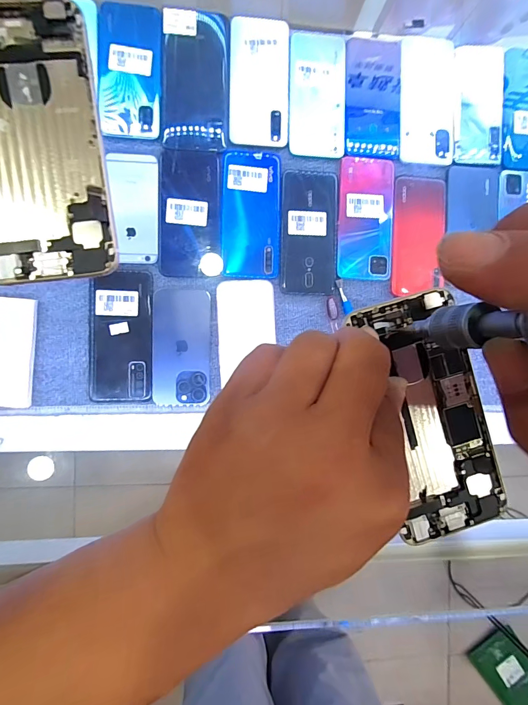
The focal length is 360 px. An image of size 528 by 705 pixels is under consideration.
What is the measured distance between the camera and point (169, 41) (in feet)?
1.471

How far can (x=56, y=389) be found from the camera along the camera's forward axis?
0.447 metres

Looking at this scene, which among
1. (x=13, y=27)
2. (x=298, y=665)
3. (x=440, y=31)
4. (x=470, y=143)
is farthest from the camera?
(x=440, y=31)

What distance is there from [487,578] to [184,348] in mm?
1451

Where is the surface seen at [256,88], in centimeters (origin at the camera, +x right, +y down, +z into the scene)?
(-1.0, -33.8, 46.2)

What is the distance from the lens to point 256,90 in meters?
0.462

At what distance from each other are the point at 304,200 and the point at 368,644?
1.392 m

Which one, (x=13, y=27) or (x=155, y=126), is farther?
(x=155, y=126)

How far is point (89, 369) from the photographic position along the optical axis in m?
0.448

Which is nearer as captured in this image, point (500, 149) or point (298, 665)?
point (500, 149)

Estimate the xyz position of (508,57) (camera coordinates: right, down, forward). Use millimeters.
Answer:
(333, -402, 492)

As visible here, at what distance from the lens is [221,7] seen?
45.6 cm

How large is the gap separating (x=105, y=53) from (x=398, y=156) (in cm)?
38.9

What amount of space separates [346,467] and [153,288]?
1.281 ft

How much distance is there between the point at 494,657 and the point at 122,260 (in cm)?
163.1

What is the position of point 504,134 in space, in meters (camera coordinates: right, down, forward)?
(0.334, -0.301, 0.500)

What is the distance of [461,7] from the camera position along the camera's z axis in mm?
1295

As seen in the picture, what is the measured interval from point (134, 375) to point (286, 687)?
60.3 cm

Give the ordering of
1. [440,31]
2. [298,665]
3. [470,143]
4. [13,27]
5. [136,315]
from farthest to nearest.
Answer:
[440,31] → [298,665] → [470,143] → [136,315] → [13,27]

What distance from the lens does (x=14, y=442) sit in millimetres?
455

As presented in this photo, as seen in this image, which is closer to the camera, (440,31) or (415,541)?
(415,541)

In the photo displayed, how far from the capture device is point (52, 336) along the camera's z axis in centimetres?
44.5

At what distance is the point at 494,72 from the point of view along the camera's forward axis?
0.489 metres
